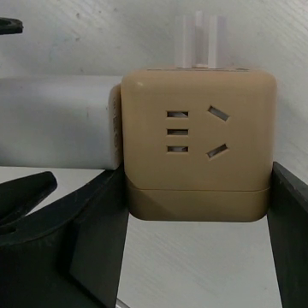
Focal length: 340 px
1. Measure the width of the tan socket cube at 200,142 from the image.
54 mm
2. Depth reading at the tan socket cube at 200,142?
120 mm
